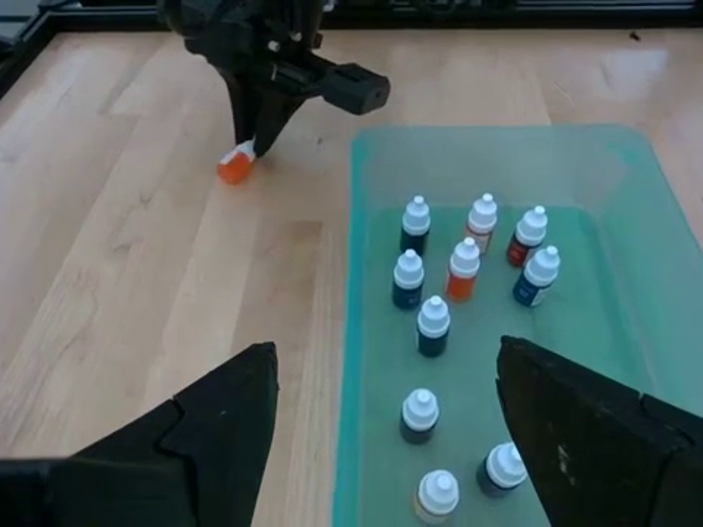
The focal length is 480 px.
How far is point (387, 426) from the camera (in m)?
0.27
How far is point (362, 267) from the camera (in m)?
0.33
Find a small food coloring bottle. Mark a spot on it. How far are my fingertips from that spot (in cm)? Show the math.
Where the fingertips would meet: pixel (383, 351), depth ≈ 11.0 cm
Small food coloring bottle: pixel (532, 226), depth ≈ 29.4 cm
Ahead = object depth − fingertip depth = 29.4 − 11.0 = 18.4 cm
Right of the fingertips ≈ 11.0 cm
Down from the fingertips ≈ -4.5 cm
Distance = √(ahead² + right² + down²) = √(18.4² + 11.0² + (-4.5)²) = 21.9 cm
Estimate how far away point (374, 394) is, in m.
0.28
